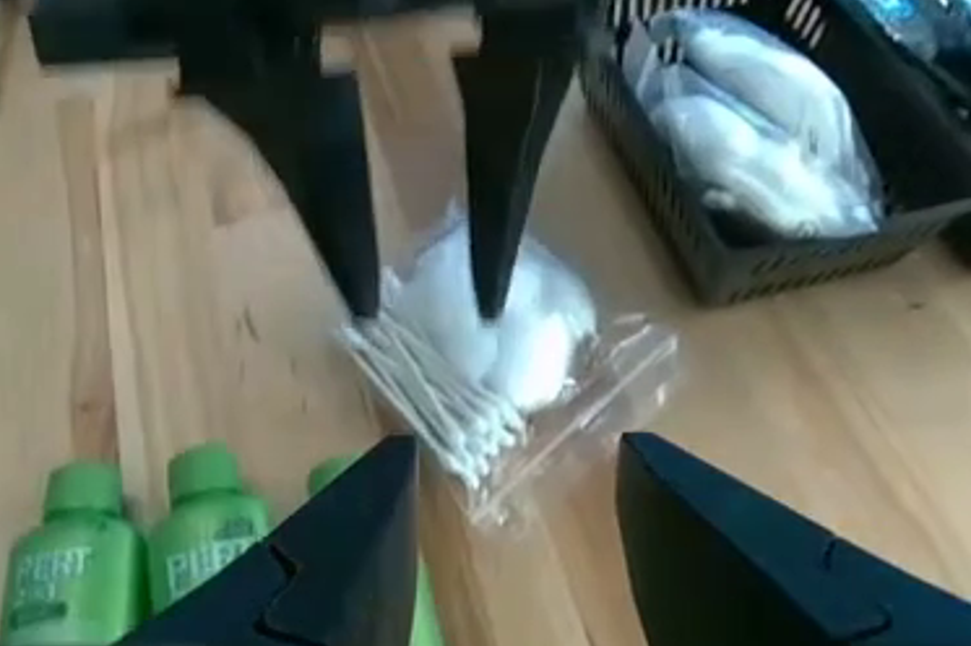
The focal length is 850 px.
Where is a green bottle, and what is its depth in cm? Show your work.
Pixel: (74, 605)
Endpoints: (11, 554), (141, 554)
Apparent size = 141 − 11 = 130 px
Real size ≈ 3.6 cm
Distance from the camera = focal length × real size ÷ apparent size = 850 × 3.6 ÷ 130 = 23.5 cm
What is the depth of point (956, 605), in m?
0.06
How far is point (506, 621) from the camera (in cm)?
25.7
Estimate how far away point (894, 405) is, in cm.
30.1
